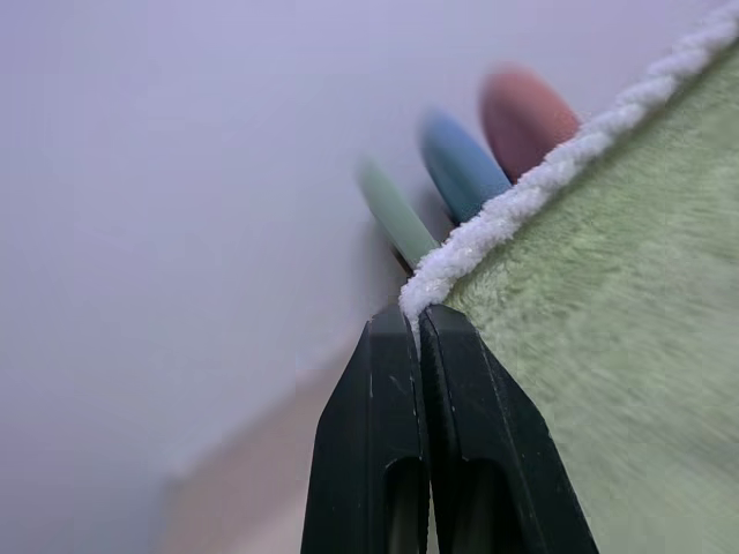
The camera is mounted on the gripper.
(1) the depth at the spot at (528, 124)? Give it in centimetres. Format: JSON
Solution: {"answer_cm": 39.8}
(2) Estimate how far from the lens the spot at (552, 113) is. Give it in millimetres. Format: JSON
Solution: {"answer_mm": 377}
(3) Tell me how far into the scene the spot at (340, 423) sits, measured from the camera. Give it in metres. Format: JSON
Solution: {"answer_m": 0.065}
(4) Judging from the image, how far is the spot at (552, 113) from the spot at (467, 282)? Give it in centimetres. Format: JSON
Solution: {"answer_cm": 33.8}
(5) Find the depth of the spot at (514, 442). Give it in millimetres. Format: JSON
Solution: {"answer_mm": 62}
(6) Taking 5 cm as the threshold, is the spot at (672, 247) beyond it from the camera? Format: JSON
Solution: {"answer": true}
